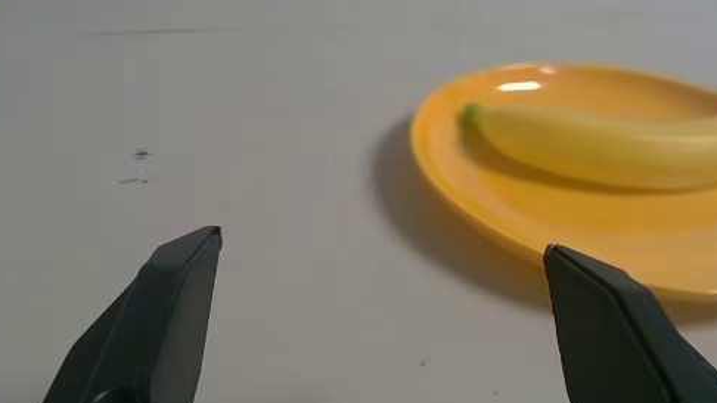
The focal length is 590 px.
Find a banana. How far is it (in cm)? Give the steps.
Location: (577, 143)
Edges: (627, 187), (629, 120)
Span in pixels = sqrt((629 - 627)^2 + (187 - 120)^2) = 67 px
True span: about 2.9 cm
Depth = focal length * true span / span in pixels = 590 * 2.9 / 67 = 25.5 cm
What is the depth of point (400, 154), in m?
0.29
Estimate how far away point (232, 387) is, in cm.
18.1
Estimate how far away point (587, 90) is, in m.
0.32
